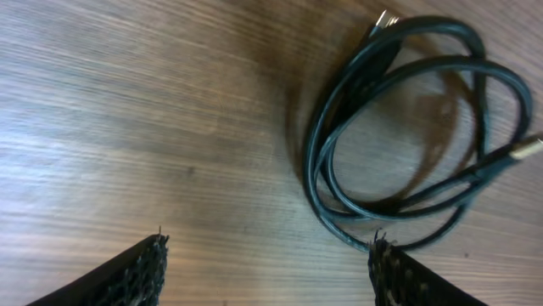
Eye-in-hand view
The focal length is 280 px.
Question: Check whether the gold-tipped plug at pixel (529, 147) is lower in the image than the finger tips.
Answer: no

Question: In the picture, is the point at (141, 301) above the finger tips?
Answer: no

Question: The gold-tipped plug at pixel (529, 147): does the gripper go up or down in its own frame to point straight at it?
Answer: up

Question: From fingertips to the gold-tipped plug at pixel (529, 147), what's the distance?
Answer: ~12.7 cm

